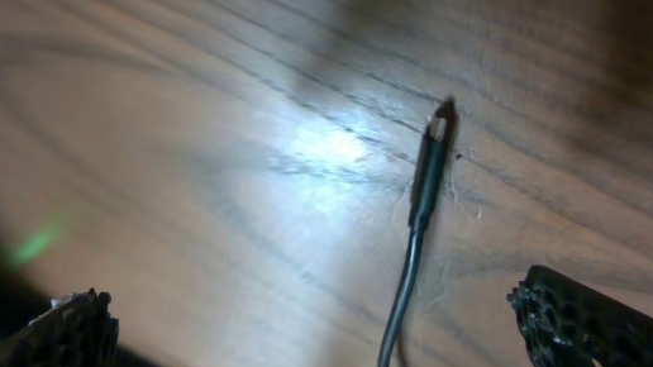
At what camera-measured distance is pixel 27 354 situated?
0.069 m

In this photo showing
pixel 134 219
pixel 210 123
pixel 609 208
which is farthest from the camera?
pixel 134 219

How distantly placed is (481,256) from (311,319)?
83mm

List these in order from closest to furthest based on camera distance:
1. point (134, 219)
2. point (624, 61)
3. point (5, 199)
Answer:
point (624, 61) < point (134, 219) < point (5, 199)

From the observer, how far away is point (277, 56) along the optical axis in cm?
12.8

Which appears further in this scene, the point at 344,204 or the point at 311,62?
the point at 344,204

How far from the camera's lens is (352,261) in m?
0.165

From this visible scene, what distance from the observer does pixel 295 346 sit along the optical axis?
204 mm

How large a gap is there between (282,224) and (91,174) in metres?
0.095

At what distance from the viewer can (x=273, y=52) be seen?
0.421ft

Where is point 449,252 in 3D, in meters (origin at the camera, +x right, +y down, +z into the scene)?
(0.043, 0.024, 0.150)

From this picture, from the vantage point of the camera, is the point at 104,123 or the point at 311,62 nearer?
the point at 311,62

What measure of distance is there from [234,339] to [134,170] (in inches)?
4.09

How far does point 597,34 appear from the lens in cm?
10.4

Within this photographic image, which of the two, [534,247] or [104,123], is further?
[104,123]

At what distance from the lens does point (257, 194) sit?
16.0cm

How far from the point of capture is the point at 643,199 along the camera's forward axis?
12.2 centimetres

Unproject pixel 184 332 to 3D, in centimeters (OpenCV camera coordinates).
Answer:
(-8.0, 8.3, 22.7)

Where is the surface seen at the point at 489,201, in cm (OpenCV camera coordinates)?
(5.2, 0.6, 13.5)

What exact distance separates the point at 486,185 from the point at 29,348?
0.123 m

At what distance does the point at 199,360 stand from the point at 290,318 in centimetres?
8.1

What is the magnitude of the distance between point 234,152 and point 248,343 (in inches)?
4.44

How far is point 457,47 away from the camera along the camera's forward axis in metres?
0.114
